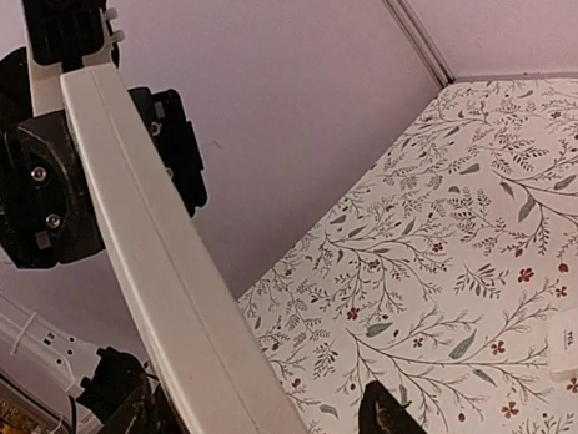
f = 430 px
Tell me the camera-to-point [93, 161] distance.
Around 101 mm.
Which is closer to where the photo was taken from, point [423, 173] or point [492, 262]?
Point [492, 262].
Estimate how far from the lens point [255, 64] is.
Around 670 mm.
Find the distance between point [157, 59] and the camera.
Around 609 mm.
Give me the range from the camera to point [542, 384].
Around 281 mm.
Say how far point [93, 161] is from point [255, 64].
Around 617 mm.
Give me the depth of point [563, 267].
Around 341 mm.
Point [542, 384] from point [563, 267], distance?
Around 117 mm.
